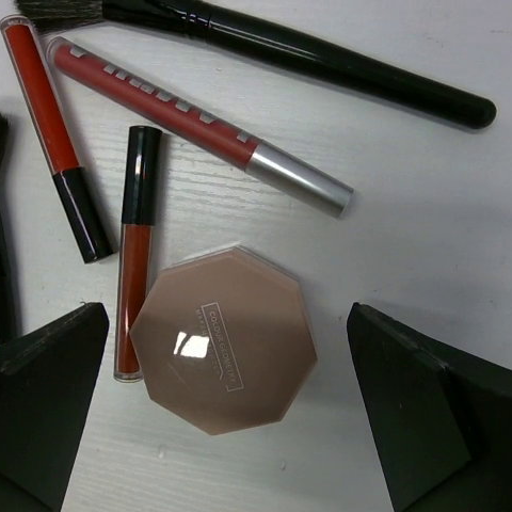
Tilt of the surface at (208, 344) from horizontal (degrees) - 2 degrees
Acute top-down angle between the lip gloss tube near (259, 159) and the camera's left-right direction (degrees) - 28 degrees
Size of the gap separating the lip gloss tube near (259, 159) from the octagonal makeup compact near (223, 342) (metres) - 0.03 m
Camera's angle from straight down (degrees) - 7 degrees
